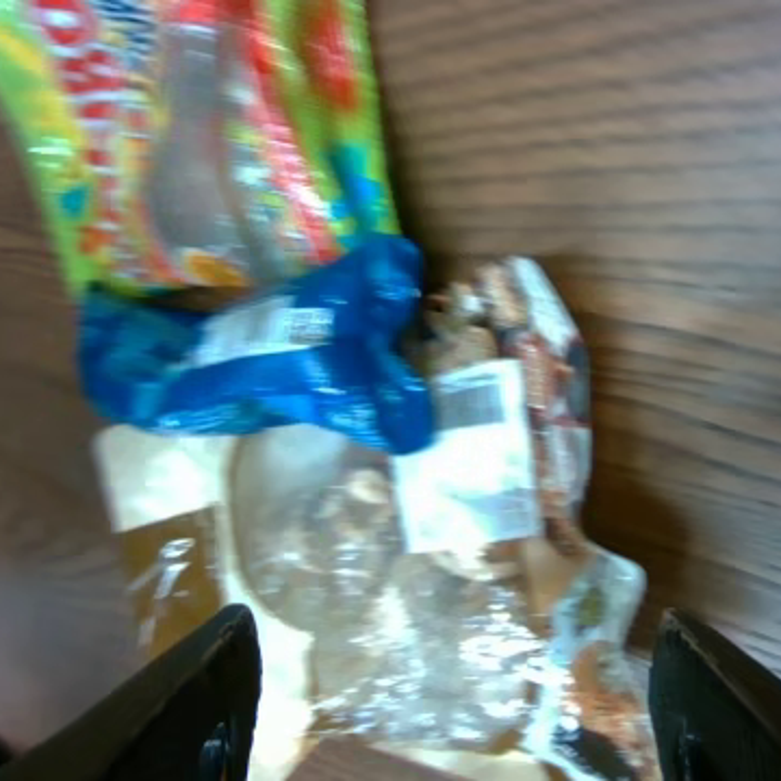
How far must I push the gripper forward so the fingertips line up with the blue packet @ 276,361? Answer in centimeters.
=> The blue packet @ 276,361: 11.1 centimeters.
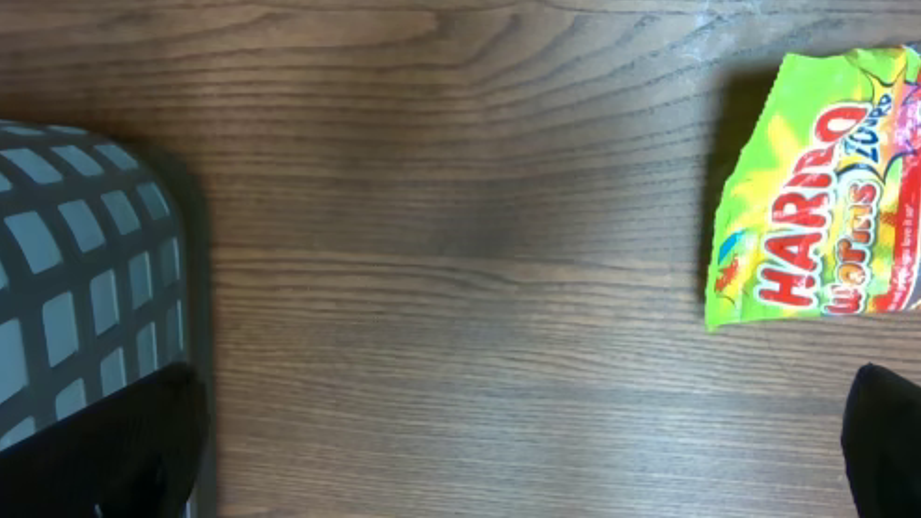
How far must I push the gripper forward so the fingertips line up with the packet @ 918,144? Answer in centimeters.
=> The packet @ 918,144: 17.0 centimeters.
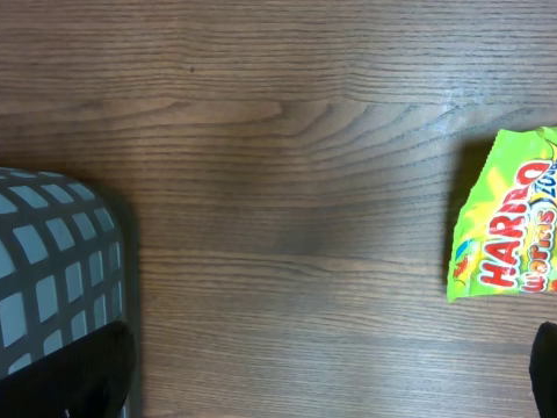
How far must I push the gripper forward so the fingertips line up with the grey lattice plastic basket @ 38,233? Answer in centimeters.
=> The grey lattice plastic basket @ 38,233: 10.2 centimeters.
